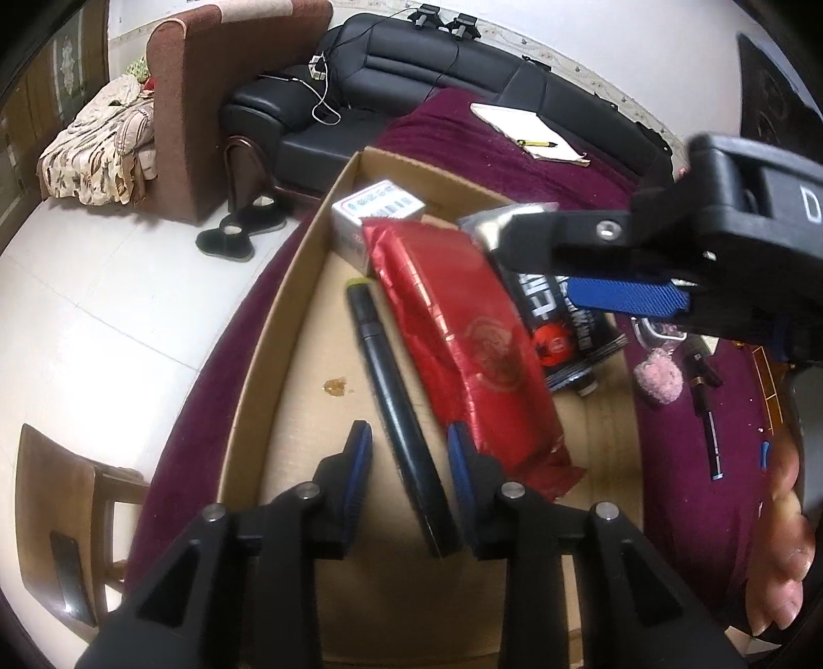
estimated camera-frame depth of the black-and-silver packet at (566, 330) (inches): 6.5
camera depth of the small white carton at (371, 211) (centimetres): 16.3
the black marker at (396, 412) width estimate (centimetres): 1.5
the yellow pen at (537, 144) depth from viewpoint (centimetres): 43.1
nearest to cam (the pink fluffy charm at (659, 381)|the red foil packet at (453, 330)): red foil packet
